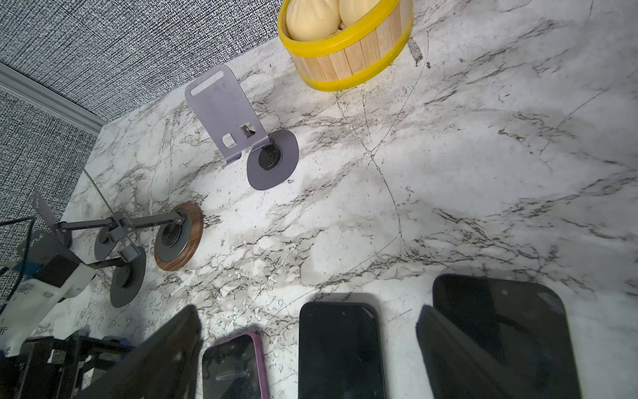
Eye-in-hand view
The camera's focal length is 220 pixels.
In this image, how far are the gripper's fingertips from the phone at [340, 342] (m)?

0.116 metres

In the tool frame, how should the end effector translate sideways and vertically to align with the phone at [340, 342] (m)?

0.024 metres to the right, 0.100 metres down

